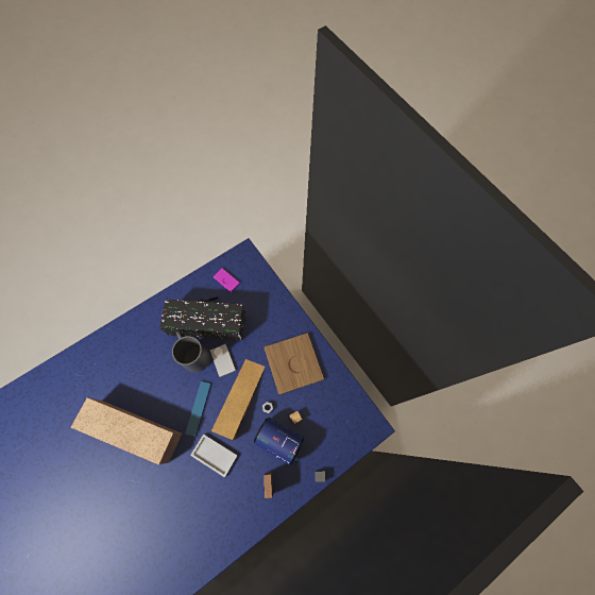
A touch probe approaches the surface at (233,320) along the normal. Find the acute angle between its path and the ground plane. 90 deg
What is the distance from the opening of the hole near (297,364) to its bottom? 0.4cm
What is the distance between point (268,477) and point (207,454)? 18.2cm
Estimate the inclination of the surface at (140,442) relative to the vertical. 90 deg
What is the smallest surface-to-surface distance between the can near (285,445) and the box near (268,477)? 3.8cm
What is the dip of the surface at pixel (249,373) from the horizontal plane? 12 deg
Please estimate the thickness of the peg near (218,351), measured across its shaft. 2.4cm
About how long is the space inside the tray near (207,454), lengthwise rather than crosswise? 9.5cm
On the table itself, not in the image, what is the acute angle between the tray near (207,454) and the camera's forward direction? 62 deg
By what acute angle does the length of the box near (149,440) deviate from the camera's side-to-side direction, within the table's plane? 20 deg
